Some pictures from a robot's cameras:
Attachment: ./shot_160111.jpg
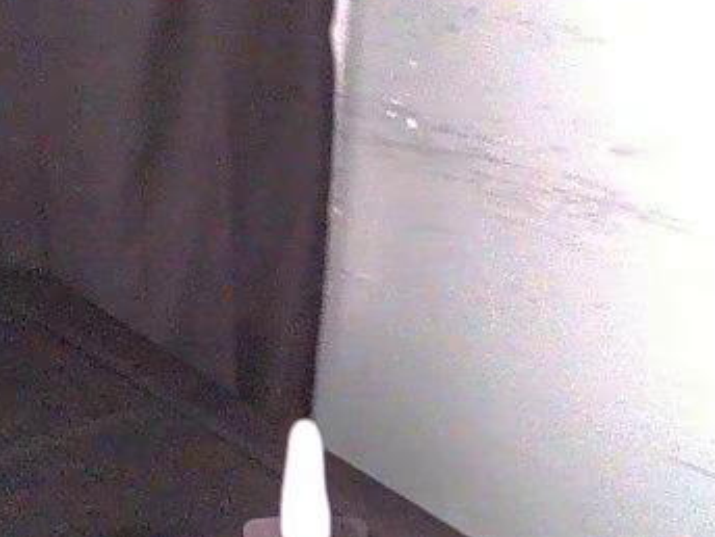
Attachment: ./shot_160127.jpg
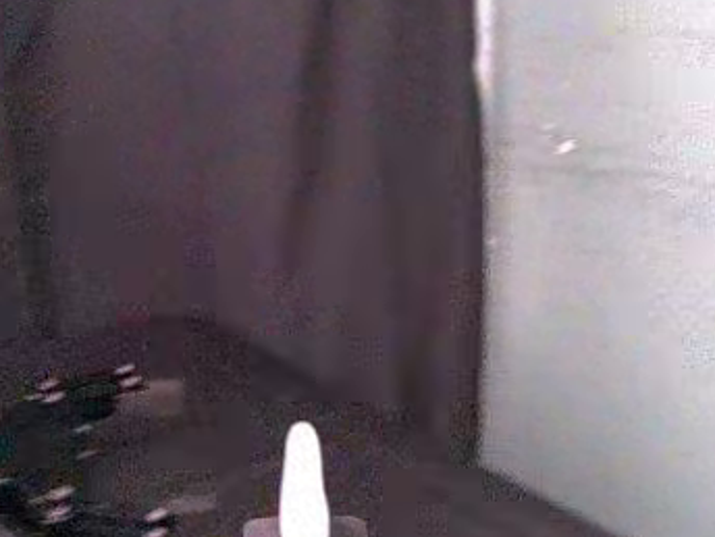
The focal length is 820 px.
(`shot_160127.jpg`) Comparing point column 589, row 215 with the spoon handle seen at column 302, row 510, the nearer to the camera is the spoon handle seen at column 302, row 510.
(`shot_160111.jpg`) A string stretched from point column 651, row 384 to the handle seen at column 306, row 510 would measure 627 millimetres.
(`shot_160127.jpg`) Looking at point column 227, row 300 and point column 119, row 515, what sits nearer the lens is point column 119, row 515.
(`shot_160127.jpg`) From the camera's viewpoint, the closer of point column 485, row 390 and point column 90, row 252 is point column 90, row 252.
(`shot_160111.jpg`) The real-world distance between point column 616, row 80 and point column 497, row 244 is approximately 183 millimetres.
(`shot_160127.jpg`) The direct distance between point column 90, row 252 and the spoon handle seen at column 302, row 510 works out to 715 millimetres.
